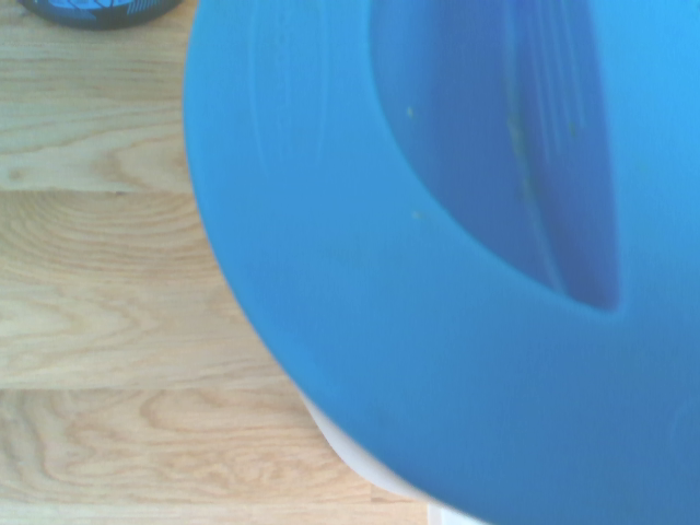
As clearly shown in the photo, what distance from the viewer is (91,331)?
0.31 meters

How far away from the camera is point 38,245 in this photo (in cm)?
32.4

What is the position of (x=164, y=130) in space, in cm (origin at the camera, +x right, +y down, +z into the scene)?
(-9.7, -6.5, 34.6)

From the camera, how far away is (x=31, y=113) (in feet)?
1.13

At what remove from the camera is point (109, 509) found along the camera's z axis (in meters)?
0.29

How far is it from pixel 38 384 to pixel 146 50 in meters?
0.18

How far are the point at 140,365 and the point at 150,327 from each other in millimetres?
18

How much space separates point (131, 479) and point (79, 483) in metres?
0.02

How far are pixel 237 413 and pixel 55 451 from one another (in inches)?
3.14

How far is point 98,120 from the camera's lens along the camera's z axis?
13.62 inches

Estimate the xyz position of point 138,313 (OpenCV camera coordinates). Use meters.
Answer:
(-0.101, 0.027, 0.315)

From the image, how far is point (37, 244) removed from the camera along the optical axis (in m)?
0.32

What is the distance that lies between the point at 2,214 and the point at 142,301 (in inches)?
3.29

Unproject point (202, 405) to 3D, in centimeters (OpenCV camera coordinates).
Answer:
(-6.7, 6.7, 30.2)

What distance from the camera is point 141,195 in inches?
13.16

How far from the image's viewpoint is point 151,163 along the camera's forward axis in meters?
0.34

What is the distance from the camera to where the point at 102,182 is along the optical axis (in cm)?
33.6

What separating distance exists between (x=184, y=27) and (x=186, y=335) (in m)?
0.17
